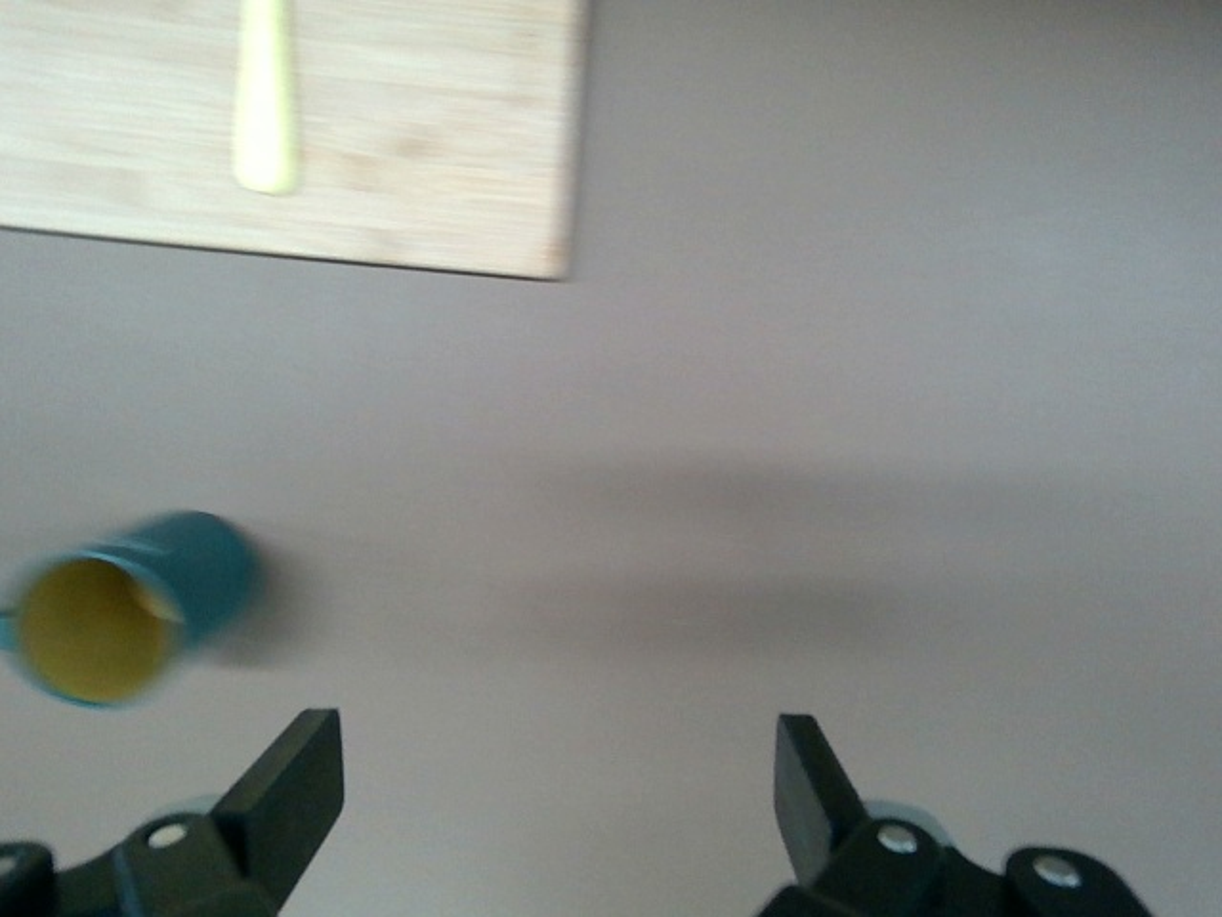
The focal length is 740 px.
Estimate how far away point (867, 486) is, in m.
0.453
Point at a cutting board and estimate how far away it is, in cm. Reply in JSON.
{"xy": [434, 104], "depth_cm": 39.3}
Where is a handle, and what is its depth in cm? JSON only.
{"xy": [264, 119], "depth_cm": 38.6}
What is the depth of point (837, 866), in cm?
9.9
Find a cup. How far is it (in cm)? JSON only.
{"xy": [107, 612], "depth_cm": 40.1}
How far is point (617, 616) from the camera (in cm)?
46.0
